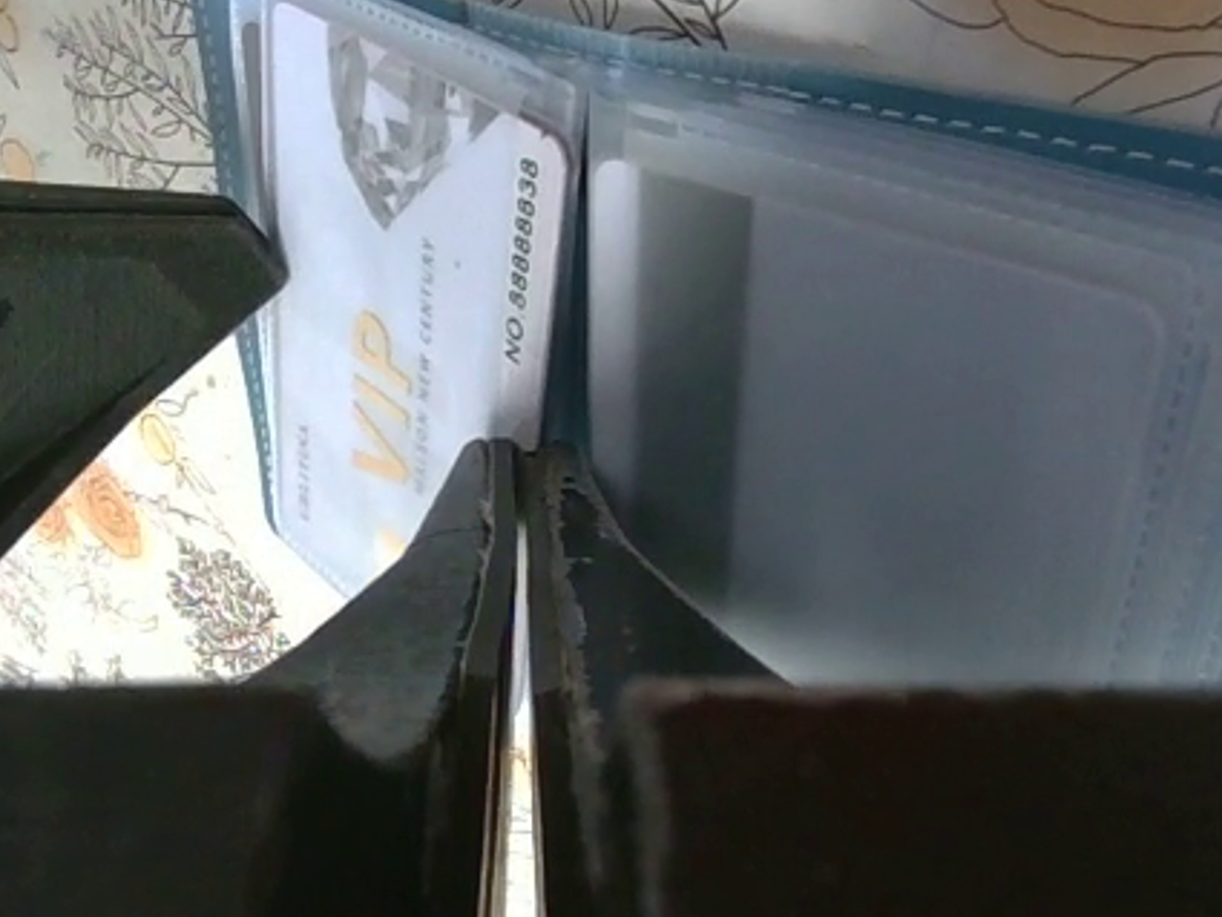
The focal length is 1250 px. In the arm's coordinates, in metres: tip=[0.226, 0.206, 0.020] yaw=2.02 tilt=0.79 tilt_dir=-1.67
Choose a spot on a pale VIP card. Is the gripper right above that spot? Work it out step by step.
Pale VIP card: at (424, 179)
Where the gripper would land: (611, 411)
Gap right in the picture: about -0.018 m
Gap up in the picture: about 0.031 m
Picture right, in the arm's axes = (cos(yaw), sin(yaw)) = (cos(2.02), sin(2.02)) = (-0.434, 0.901)
Picture up, in the arm's axes = (-sin(yaw), cos(yaw)) = (-0.901, -0.434)
Move = gap right * picture right + gap up * picture up = -0.018 * (-0.434, 0.901) + 0.031 * (-0.901, -0.434) = (-0.020, -0.030) m
New position = tip + move = (0.226, 0.206) + (-0.020, -0.030) = (0.206, 0.176) m
Length of the move = sqrt((-0.020)^2 + (-0.030)^2) = 0.036 m
Lined up (within 0.02 m)? 0.036 >= 0.02, so no
